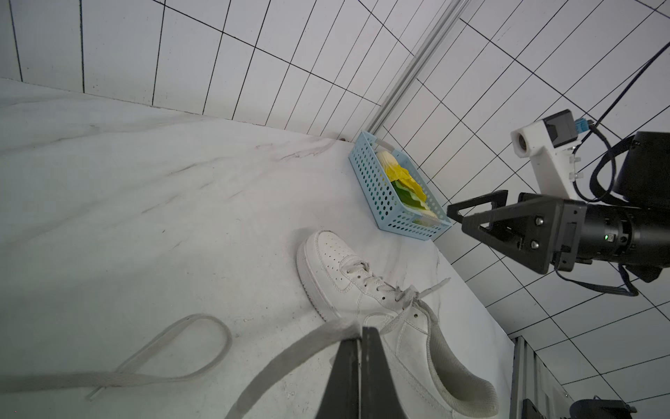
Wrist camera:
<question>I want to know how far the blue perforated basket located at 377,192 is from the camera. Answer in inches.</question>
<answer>21 in</answer>
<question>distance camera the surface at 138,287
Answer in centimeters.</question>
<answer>22 cm</answer>
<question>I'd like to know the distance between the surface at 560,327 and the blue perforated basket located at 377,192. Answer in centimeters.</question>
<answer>53 cm</answer>
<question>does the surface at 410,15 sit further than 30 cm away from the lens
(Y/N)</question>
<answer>Y</answer>
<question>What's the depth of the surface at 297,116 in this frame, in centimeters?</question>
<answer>58 cm</answer>
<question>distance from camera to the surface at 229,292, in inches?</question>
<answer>10 in</answer>
